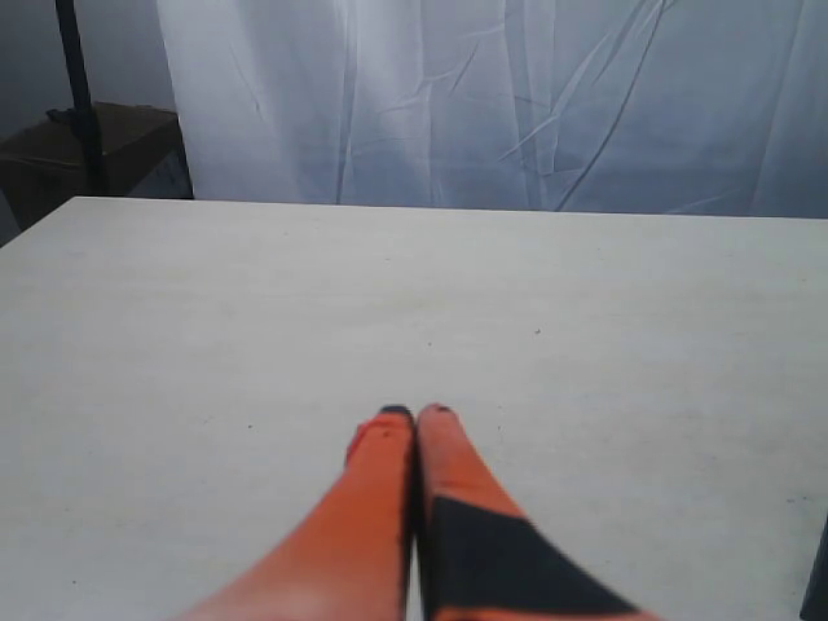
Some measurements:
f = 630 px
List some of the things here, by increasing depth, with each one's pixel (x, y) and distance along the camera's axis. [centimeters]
- white plastic sheet: [675, 106], 75.7 cm
- black object: [83, 120], 79.1 cm
- brown cardboard box: [42, 168], 81.4 cm

